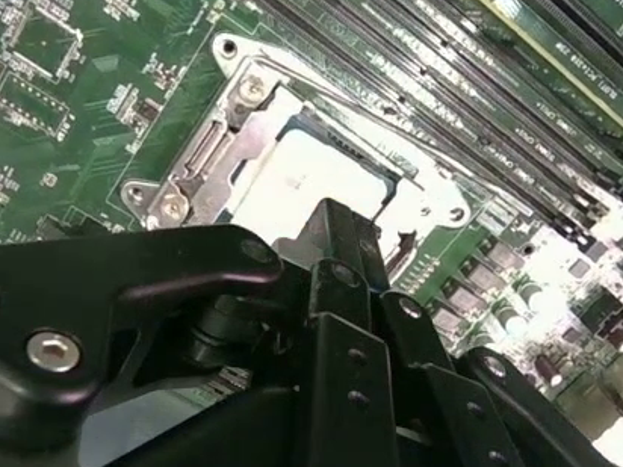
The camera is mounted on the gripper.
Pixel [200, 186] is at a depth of 0.20 m.
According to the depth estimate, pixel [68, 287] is 0.08 m from the camera.
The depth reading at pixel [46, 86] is 0.19 m.
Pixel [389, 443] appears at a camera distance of 0.08 m.
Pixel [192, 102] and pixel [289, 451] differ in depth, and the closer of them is pixel [289, 451].
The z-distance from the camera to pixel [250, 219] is 0.20 m.
